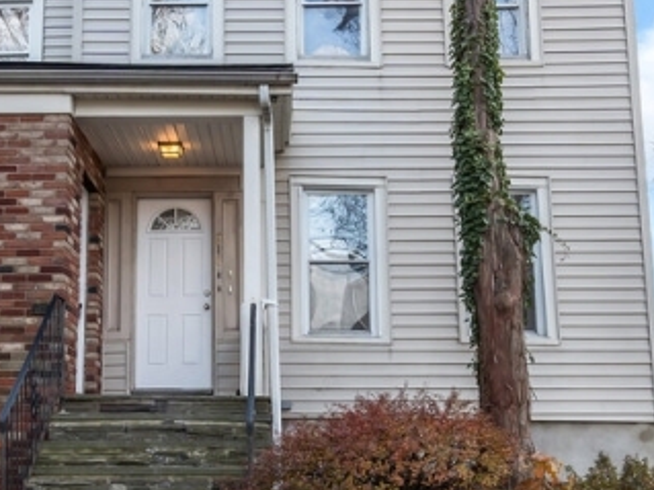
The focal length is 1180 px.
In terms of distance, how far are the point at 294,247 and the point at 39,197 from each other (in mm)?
3463

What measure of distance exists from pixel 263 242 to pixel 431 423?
487cm

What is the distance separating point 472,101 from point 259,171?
7.70 ft

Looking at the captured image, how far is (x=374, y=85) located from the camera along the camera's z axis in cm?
1325

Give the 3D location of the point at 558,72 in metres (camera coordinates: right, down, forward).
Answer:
(2.52, -1.91, 13.54)

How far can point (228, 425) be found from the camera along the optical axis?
10.2 m

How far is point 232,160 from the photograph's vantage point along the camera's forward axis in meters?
12.8

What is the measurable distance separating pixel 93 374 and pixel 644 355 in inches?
227

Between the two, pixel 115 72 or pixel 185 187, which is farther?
pixel 185 187

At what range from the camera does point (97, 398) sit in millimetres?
10486

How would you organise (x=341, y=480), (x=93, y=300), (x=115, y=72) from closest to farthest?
(x=341, y=480)
(x=115, y=72)
(x=93, y=300)

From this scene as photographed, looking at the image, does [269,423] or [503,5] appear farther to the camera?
[503,5]

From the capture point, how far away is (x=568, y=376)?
42.6 ft

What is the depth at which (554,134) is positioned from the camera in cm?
1343

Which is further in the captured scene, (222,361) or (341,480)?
(222,361)

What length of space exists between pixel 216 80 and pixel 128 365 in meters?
3.87

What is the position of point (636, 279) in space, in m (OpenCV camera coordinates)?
(3.23, 0.35, 13.27)

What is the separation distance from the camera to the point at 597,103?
44.4ft

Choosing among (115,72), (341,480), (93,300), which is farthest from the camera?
(93,300)

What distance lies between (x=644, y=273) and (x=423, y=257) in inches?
92.6

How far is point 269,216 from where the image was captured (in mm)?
11651

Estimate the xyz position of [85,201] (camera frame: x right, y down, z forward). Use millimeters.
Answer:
(-2448, -430, 11829)

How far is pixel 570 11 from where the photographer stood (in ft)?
44.9
